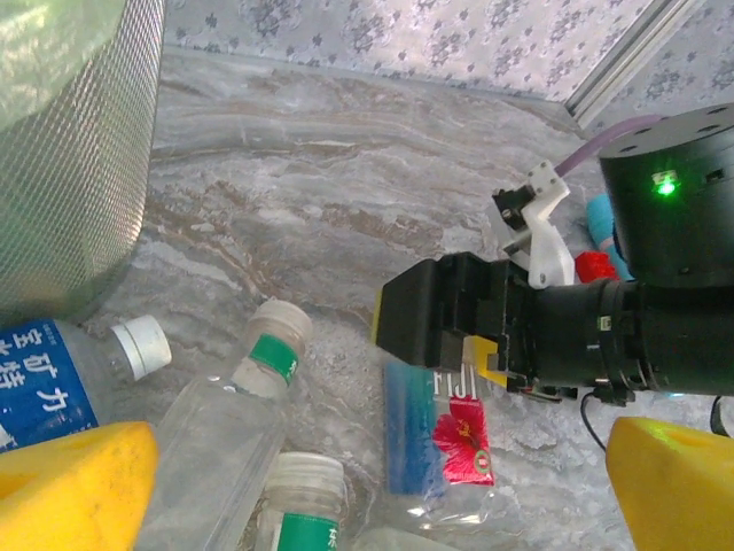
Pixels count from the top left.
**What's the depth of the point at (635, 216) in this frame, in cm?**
17.4cm from the camera.

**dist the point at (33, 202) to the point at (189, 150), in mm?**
217mm

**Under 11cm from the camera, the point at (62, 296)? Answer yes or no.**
no

